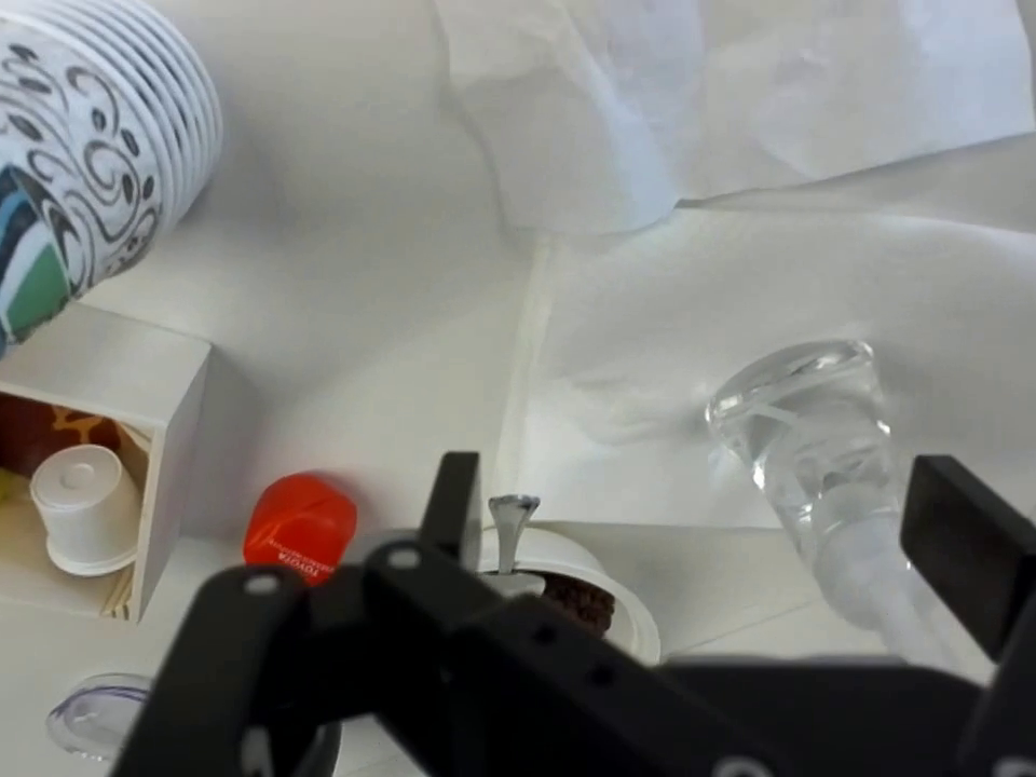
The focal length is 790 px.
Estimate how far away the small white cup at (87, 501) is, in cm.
37.1
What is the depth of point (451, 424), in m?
0.392
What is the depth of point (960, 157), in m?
0.323
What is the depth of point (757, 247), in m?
0.336
